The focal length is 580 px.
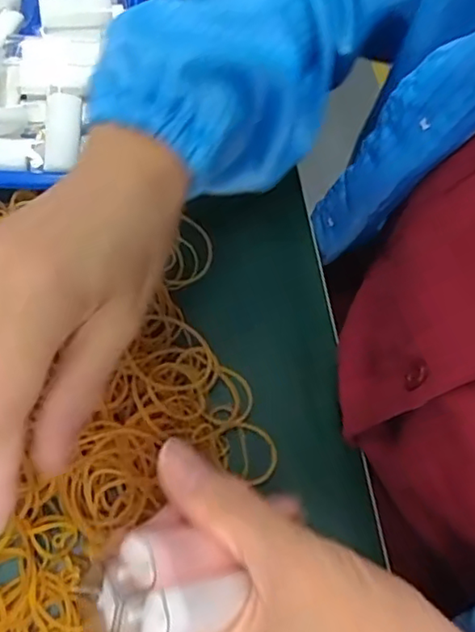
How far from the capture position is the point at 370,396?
27.8 centimetres

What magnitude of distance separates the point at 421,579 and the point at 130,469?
0.174 meters

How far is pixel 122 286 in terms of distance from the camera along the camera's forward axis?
0.215 m

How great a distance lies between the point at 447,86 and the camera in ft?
0.724

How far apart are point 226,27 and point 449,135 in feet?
0.345

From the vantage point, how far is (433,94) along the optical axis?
0.746 feet

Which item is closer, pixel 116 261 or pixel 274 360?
pixel 116 261

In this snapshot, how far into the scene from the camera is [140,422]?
276mm

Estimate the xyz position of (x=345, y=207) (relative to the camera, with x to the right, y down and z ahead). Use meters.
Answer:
(0.055, -0.059, 0.318)

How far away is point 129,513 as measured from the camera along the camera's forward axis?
0.269 metres

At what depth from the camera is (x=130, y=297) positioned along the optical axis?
0.720 ft

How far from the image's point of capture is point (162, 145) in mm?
236

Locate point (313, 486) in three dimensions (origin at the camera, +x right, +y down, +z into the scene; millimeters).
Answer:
(41, 98, 356)

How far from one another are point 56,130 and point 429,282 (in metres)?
0.226

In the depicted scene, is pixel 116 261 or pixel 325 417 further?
pixel 325 417

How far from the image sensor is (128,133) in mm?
239

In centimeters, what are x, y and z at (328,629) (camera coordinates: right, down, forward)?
(2.6, 9.7, 19.5)

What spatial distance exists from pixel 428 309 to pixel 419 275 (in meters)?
0.015

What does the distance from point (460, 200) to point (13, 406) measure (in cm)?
18.1

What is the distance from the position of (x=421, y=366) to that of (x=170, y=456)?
107 mm
